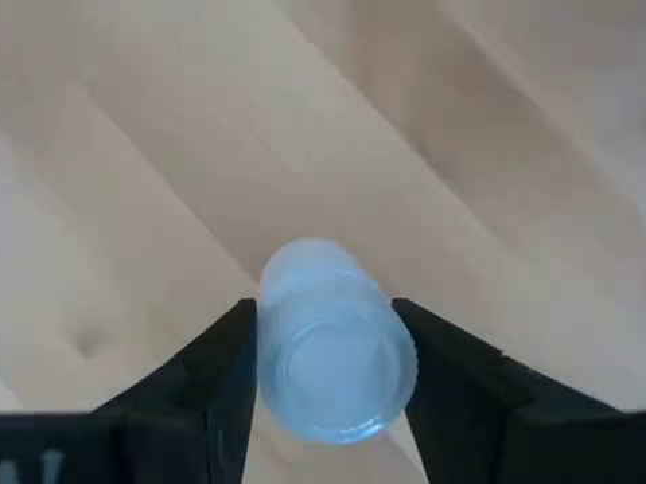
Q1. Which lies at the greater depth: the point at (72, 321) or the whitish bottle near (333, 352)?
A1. point at (72, 321)

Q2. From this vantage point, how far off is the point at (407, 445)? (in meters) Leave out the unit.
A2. 0.203

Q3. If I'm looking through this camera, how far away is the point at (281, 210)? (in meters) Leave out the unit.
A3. 0.202

